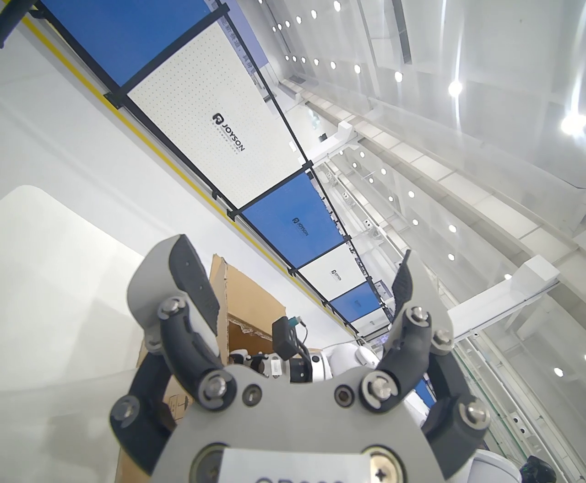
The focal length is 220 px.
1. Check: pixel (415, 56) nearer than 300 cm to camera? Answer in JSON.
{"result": false}
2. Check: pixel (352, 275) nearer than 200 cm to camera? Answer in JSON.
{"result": false}
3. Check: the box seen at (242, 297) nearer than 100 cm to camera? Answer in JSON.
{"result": true}
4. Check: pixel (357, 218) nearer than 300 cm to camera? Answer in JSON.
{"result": false}
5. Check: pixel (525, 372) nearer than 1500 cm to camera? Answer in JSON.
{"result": true}
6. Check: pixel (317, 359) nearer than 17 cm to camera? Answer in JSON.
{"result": false}
